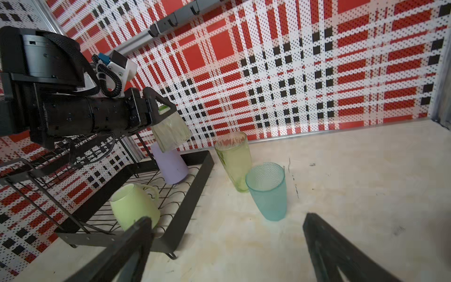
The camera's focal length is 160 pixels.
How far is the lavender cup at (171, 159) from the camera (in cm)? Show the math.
True size ~ 7.6 cm
Opposite edges: (158, 166), (180, 156)
Apparent size = sqrt((180 - 158)**2 + (166 - 156)**2) = 24 px
Distance from the camera = focal length * true size / apparent size = 160 * 7.6 / 24 = 50.7 cm
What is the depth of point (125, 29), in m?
0.58
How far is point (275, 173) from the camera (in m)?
0.33
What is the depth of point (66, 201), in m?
0.62
